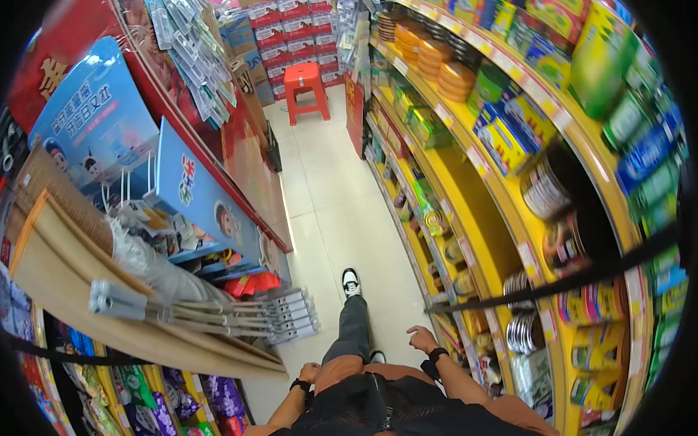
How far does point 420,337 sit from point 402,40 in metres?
0.958

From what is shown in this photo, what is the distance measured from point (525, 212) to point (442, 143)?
0.495 metres

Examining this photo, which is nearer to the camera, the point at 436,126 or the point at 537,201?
the point at 537,201

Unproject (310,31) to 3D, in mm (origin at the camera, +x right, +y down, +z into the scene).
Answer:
(-300, -1546, 1450)

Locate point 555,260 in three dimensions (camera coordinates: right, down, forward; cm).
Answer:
(47.4, 9.8, 36.7)

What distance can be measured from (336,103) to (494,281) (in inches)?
72.86

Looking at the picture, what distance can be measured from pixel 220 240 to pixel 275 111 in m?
1.607

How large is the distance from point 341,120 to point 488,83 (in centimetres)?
153.0

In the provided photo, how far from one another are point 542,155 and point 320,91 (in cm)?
168.8

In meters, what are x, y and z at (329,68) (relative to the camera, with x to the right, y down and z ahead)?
(-0.167, -1.368, 1.804)

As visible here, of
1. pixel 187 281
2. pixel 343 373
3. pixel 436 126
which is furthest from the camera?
pixel 436 126

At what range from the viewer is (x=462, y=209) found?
0.718m

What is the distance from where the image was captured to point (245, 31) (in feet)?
3.924

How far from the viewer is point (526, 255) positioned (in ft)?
1.394

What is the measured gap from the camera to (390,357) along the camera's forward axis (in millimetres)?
1494

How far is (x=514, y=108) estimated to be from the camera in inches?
15.98

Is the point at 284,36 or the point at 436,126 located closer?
the point at 436,126

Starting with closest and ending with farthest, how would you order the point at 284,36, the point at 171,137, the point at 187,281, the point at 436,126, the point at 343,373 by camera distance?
the point at 171,137, the point at 343,373, the point at 187,281, the point at 436,126, the point at 284,36

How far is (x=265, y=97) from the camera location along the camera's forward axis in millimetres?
1819

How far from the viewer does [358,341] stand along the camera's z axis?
27.85 inches

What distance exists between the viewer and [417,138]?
84.0cm

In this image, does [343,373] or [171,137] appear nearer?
[171,137]

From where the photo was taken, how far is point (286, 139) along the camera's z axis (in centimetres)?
175.4
